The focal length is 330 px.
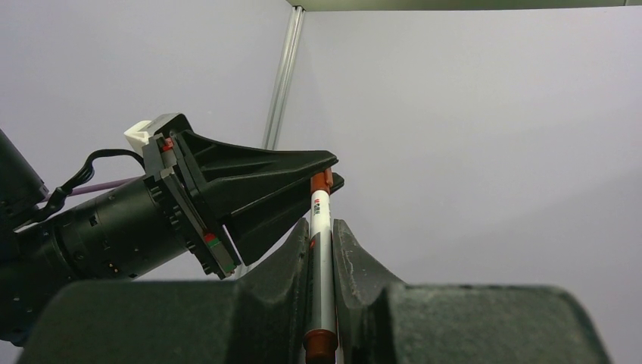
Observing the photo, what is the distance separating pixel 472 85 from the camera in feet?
2.323

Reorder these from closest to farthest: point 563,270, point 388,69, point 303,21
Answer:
point 563,270, point 388,69, point 303,21

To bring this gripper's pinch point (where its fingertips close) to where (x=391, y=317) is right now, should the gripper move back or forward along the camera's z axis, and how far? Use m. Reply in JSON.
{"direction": "back", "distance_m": 0.117}

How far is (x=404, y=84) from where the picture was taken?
775 millimetres

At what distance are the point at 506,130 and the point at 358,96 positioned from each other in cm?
34.7

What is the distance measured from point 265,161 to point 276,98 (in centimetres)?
73.8

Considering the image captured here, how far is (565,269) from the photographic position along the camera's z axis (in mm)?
611

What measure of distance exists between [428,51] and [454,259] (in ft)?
1.550

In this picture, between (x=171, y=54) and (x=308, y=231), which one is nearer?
(x=308, y=231)

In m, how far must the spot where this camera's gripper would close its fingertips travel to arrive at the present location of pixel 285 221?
0.063

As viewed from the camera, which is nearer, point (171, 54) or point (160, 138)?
point (160, 138)

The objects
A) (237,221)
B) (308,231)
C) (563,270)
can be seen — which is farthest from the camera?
(563,270)

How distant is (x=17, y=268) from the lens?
0.171 metres

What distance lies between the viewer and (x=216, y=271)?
198 millimetres

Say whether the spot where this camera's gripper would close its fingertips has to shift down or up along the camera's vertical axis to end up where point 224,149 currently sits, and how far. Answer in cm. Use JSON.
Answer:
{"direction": "up", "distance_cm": 4.3}

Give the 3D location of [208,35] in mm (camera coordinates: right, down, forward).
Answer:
(-248, -323, 698)

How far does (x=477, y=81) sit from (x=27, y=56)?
0.788 meters

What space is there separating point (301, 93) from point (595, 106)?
65.1cm

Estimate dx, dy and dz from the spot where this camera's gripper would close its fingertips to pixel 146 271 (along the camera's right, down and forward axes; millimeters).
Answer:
(-108, 34, 51)

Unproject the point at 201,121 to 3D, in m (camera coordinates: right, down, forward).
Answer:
(-0.271, -0.141, 0.722)

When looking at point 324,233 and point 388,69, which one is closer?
point 324,233

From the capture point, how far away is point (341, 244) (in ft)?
0.355

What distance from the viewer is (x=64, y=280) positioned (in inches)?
6.97

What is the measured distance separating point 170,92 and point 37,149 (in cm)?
24.4

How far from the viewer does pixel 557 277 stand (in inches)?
24.26

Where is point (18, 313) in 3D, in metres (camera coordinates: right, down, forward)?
(-0.161, 0.067, 0.171)

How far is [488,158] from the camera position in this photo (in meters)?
0.683
